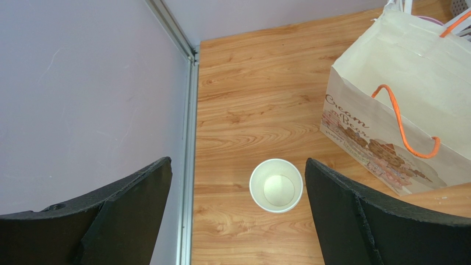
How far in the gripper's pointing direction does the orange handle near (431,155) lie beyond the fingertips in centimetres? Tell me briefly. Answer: 4.3 centimeters forward.
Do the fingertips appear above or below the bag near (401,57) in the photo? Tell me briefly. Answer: The fingertips appear below the bag near (401,57) in the photo.
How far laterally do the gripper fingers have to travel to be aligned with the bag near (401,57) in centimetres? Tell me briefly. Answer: Just about 24.9 centimeters to the right.
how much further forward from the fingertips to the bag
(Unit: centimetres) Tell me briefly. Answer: Close to 24.5 centimeters.
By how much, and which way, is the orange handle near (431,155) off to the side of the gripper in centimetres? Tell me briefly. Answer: 17.4 centimeters to the right, approximately.
